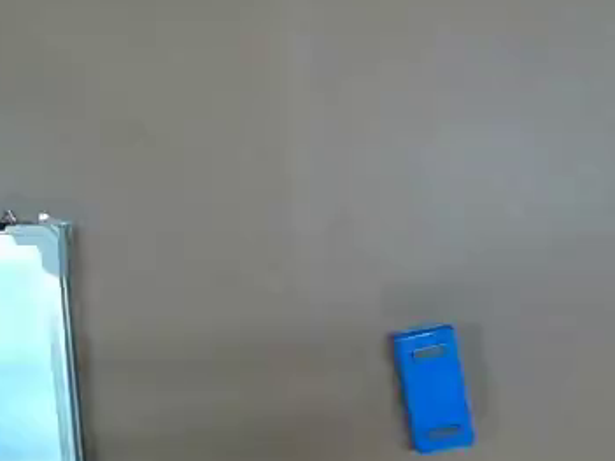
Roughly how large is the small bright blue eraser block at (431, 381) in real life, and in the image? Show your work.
Actual span ≈ 10.9 cm
Edges: (422, 329), (444, 449)
Span in pixels = √((444 - 422)² + (449 - 329)²) = 122 px
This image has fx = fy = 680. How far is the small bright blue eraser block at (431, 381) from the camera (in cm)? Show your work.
Depth = focal length × actual span / span in pixels = 680 × 10.9 / 122 = 60.8 cm
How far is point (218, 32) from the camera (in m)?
0.592
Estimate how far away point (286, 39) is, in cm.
59.3
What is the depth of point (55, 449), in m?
0.626
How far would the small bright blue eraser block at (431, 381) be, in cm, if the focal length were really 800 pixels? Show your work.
Depth = focal length × actual span / span in pixels = 800 × 10.9 / 122 = 71.5 cm
